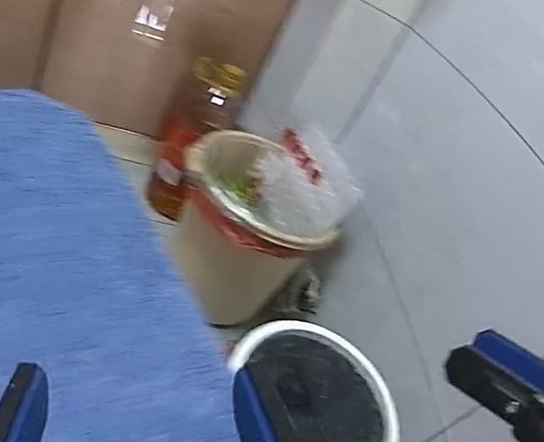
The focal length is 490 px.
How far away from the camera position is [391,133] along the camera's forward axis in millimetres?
831

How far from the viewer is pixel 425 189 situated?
0.729m

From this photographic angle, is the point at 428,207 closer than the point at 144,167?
Yes

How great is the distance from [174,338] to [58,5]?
82.7cm

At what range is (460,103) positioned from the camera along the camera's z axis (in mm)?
688

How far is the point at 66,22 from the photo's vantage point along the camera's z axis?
857 millimetres

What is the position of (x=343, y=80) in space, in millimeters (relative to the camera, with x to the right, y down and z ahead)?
(143, -260, 883)

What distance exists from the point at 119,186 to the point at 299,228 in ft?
1.739

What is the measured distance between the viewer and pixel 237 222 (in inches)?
27.81

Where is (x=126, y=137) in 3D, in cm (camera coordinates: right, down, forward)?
(-33.0, -19.4, 107.3)

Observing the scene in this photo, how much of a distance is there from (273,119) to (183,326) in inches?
28.32

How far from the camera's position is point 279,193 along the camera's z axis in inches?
33.67

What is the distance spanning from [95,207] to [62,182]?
0.031 m

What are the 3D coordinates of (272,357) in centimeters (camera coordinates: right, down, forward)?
(0.5, 17.7, 62.1)

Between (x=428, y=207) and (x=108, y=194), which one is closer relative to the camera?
(x=108, y=194)

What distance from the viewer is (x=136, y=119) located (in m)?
1.047

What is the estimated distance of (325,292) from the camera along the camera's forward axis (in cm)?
90.1

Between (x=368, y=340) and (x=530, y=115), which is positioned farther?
(x=368, y=340)

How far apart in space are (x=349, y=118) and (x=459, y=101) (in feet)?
0.937

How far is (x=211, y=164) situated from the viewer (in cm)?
83.0

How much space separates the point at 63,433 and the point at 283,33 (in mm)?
928

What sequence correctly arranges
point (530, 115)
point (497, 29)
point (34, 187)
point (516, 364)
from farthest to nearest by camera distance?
point (497, 29), point (530, 115), point (34, 187), point (516, 364)

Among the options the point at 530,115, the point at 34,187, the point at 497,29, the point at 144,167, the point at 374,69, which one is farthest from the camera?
the point at 144,167
